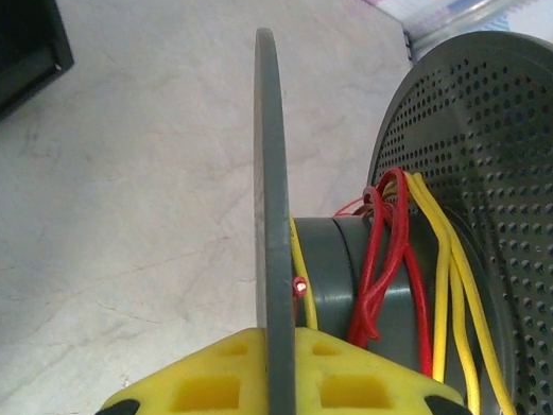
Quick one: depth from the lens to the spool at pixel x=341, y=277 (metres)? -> 0.13 metres.
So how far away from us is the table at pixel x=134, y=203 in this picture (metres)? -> 0.37 metres.
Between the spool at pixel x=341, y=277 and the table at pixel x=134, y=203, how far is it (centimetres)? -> 28 centimetres.
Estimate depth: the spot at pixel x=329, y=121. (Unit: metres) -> 0.59 metres.
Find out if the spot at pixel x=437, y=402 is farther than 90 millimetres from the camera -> Nope.
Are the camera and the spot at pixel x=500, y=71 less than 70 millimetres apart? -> Nope.
